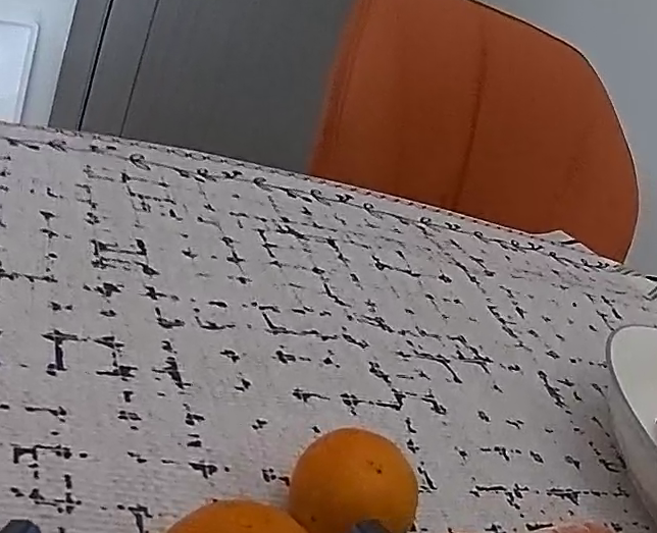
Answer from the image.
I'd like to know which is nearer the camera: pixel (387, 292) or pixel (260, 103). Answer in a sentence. Of pixel (260, 103) and pixel (387, 292), the one nearer the lens is pixel (387, 292).
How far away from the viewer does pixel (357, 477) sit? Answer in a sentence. The depth of pixel (357, 477) is 20.8 cm.
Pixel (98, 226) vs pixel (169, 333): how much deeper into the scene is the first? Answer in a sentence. The depth offset of pixel (98, 226) relative to pixel (169, 333) is 6.0 cm.
